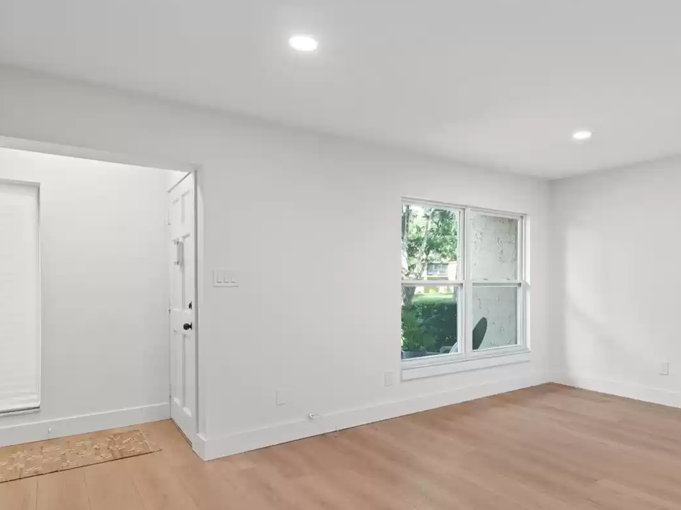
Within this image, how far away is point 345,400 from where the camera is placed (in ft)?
13.3

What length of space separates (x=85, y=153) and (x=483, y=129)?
2.82 m

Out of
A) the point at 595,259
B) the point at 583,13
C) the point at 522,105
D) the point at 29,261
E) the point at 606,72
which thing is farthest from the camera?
the point at 595,259

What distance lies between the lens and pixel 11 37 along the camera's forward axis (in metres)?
2.75

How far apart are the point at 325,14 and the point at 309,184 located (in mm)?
1779

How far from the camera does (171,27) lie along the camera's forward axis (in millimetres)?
2535

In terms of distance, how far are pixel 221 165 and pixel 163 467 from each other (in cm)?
211

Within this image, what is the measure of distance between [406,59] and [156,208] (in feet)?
9.48

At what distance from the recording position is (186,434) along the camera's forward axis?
12.9 feet

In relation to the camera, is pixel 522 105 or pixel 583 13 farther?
pixel 522 105

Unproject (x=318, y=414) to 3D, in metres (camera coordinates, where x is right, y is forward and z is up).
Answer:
(-0.16, 3.89, -1.31)

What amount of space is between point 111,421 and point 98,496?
147 cm

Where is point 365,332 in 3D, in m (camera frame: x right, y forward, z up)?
(0.24, 4.22, -0.69)

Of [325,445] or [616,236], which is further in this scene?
[616,236]

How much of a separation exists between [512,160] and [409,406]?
8.69ft

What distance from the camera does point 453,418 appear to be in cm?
417

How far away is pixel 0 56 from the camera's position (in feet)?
9.79

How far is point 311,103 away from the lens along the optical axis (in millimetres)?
3454

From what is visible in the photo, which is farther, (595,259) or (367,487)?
(595,259)

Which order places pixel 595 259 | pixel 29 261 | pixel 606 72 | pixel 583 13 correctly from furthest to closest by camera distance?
1. pixel 595 259
2. pixel 29 261
3. pixel 606 72
4. pixel 583 13

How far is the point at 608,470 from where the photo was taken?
2.85m

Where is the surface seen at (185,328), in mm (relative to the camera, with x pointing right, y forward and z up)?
(-1190, 3947, -593)

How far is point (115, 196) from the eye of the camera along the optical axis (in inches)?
177
